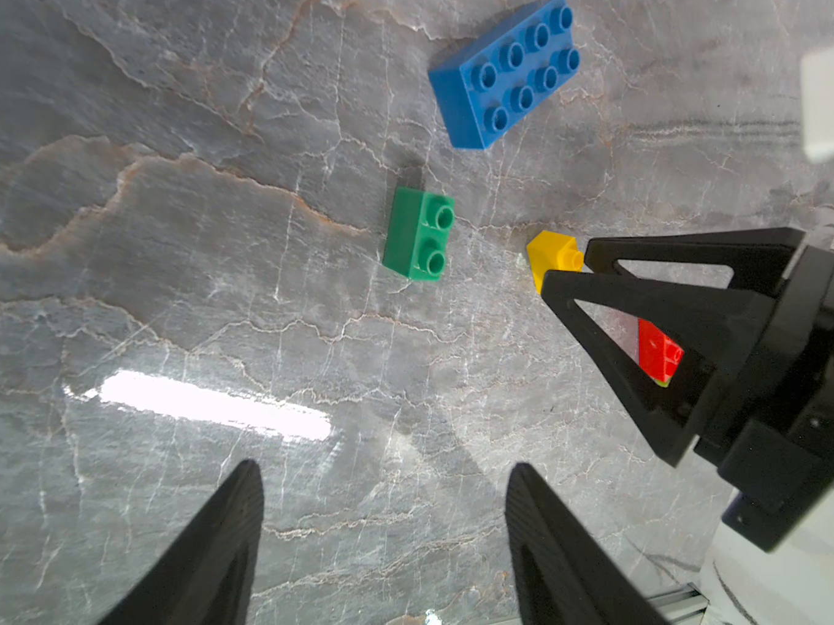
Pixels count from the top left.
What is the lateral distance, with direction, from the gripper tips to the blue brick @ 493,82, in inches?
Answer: right: 1.7 inches
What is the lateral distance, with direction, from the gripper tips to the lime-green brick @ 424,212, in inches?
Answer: right: 0.7 inches
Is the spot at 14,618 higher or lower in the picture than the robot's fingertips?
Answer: lower
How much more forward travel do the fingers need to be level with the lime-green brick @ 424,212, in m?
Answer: 0.080 metres
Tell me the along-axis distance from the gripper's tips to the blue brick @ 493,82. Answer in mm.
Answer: 100 millimetres
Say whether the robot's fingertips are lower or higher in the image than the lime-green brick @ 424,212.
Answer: lower
